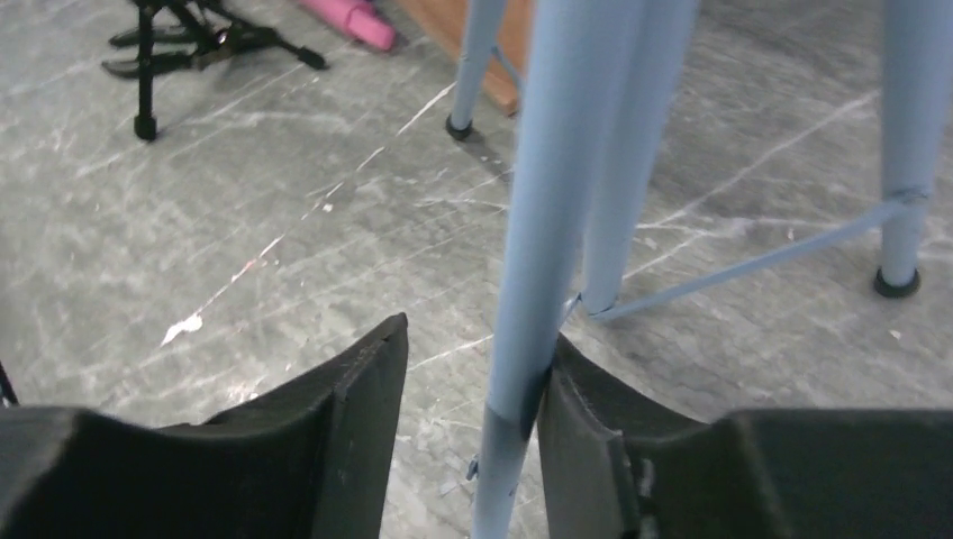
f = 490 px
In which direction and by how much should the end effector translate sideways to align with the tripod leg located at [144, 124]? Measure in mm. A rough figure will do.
left by 284 mm

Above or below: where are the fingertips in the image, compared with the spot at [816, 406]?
above

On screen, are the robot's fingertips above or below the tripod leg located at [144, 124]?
below

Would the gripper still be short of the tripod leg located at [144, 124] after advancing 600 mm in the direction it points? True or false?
false

